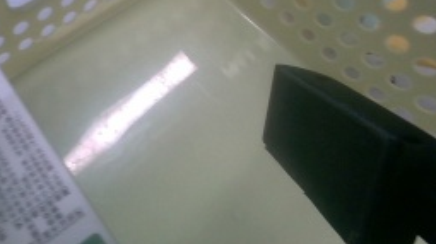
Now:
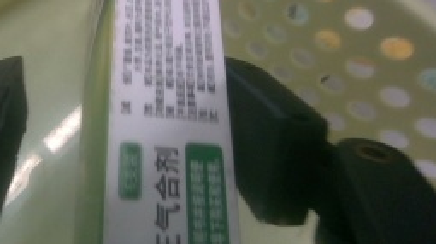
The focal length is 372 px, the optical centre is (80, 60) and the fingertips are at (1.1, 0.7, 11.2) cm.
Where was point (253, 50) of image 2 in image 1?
[326, 53]
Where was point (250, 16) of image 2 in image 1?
[325, 23]
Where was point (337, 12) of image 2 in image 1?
[403, 18]
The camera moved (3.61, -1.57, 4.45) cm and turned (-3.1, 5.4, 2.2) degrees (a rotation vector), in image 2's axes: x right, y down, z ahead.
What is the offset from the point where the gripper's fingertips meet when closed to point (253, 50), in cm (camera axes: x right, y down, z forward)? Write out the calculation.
Same point in image 1: (326, 53)
Lens distortion: small
Without the rotation = (326, 53) rotated by (3.1, -5.4, -2.2) degrees = (278, 25)
Shift in x = 278 - 253 = 25 px
Pixels from centre = 278 - 80 = 198 px
Depth = (focal length * move right - pixels from centre * move ahead) / shift = (372 * 3.61 - 198 * 4.45) / 25 = (1342.92 - 881.1) / 25 = 461.82 / 25 = 18.5 cm
Right of the camera = (x - centre x) * depth / focal length = (253 - 80) * 18.5 / 372 = 8.6 cm
Down from the camera = (y - centre y) * depth / focal length = (50 - 60) * 18.5 / 372 = -0.5 cm
Offset = (right, down, depth) - fingertips = (8.6, -0.5, 18.5) - (1.1, 0.7, 11.2) = (7.5, -1.2, 7.3) cm
If I closed now, would that point be between the fingertips? no
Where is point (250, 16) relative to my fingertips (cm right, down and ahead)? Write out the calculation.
Same point in image 1: (325, 23)
Lens distortion: small, but the parallax is too slight for a reliable depth
Depth by eye ~ 16.5 cm
Right of the camera = (x - centre x) * depth / focal length = (250 - 80) * 16.5 / 372 = 7.5 cm
Down from the camera = (y - centre y) * depth / focal length = (16 - 60) * 16.5 / 372 = -2.0 cm
Offset = (right, down, depth) - fingertips = (7.5, -2.0, 16.5) - (1.1, 0.7, 11.2) = (6.4, -2.7, 5.3) cm
If I closed now, would that point be between the fingertips? no
